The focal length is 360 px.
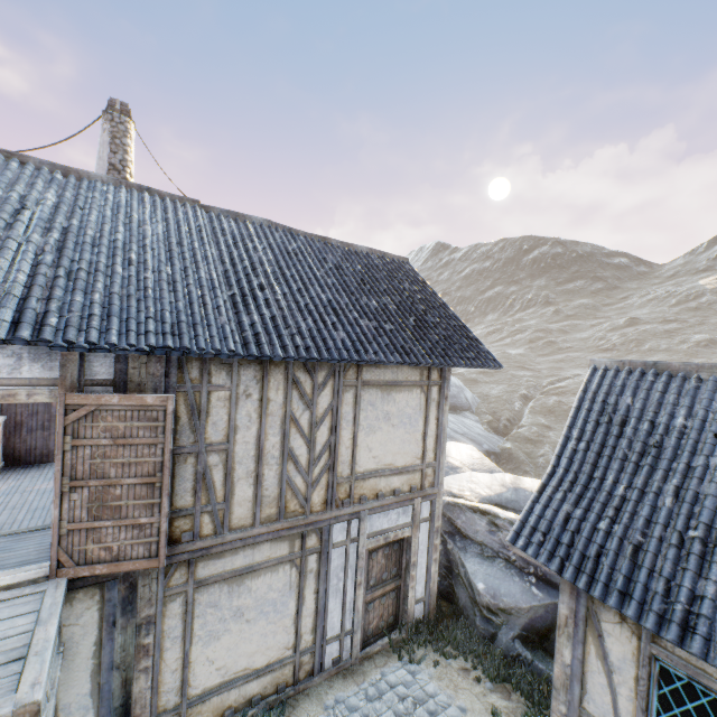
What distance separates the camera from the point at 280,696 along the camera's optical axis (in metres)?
6.02

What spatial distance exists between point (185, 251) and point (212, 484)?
12.5 feet

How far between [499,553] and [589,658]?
312 centimetres

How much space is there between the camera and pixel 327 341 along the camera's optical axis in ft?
19.2

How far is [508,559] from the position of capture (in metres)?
7.97

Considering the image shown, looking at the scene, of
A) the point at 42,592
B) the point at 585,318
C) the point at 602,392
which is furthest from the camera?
the point at 585,318

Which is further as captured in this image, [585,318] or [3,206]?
[585,318]

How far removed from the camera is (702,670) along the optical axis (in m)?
4.07

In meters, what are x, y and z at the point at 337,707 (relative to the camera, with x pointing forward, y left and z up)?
(6.01, 0.35, -5.85)

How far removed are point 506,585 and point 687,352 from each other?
5439 centimetres

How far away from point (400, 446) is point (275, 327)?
3566 millimetres

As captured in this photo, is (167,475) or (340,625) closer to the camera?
(167,475)

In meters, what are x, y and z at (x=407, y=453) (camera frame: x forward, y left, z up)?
(7.42, -1.01, -1.96)

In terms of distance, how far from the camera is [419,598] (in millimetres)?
7781

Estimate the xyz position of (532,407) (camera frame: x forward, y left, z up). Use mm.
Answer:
(38062, -18496, -5174)

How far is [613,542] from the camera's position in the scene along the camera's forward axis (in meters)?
4.81

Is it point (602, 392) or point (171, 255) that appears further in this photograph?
point (602, 392)

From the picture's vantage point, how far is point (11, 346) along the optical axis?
403cm

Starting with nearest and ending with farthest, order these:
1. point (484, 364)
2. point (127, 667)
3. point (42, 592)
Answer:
point (42, 592) < point (127, 667) < point (484, 364)

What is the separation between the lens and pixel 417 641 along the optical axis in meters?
7.28

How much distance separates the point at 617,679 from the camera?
474 cm

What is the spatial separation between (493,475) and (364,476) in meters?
5.35

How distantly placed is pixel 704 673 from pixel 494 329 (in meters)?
75.7
